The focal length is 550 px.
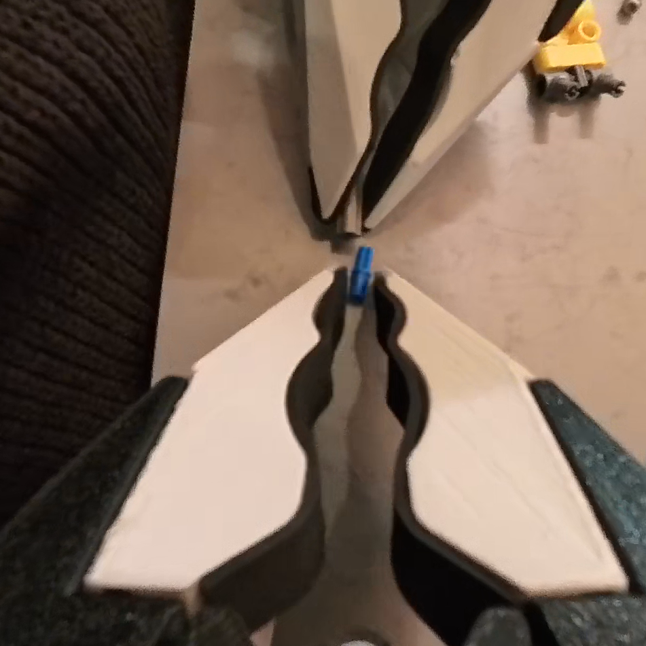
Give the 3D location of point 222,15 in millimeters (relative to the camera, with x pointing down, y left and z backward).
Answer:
(-94, 29, -172)

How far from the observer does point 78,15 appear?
11.7 cm

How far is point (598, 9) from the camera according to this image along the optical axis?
18.4 centimetres

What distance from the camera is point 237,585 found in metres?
0.066

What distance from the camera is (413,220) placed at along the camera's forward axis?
0.531 ft

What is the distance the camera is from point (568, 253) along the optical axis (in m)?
0.163

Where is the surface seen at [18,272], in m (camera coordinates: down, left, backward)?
(-0.010, 0.062, -0.120)

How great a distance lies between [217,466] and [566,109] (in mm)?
163

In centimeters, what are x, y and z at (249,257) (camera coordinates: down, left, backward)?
(-1.8, 1.9, -15.6)

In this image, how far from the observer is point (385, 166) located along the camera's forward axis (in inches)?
5.70

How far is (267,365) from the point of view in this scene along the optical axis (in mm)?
100

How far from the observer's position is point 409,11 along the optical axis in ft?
0.527

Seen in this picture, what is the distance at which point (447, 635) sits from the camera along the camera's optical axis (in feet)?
0.246
